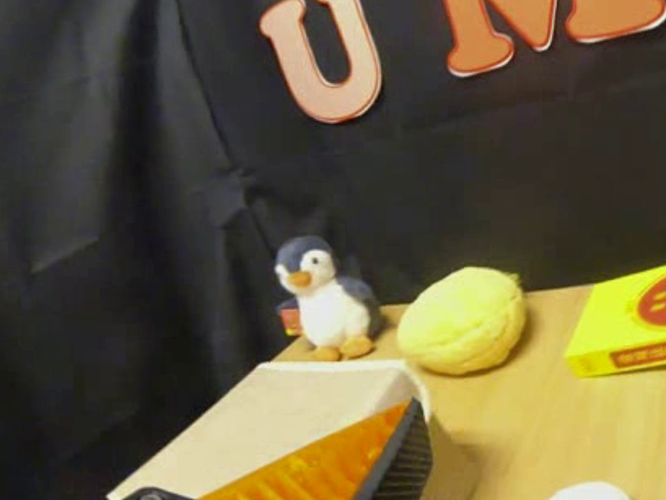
What's the distance from my viewpoint to the yellow round plush at 463,320, in cm? Reply in plain English. 61.0 cm from the camera.
how far away is the small plush penguin at 328,295 from the camera in this shot
(Unit: cm) Reply in plain English. The camera is 83.1 cm from the small plush penguin at 328,295.
I need to know: is point 199,176 over 60 cm from the camera? Yes or no? yes
Compute the depth of point 251,300 in camera coordinates. (Unit: cm) Reply in plain English. Around 130.8 cm.
Distance, the yellow round plush at 463,320 to the small plush penguin at 328,295, in cm? Reply in plain English. Looks like 27.2 cm.
Guess how far point 276,152 is from the lens. (Unit: cm) Reply in plain English. About 121.1 cm from the camera.
depth of point 372,375
(Unit: cm) Reply in plain English. About 42.6 cm.
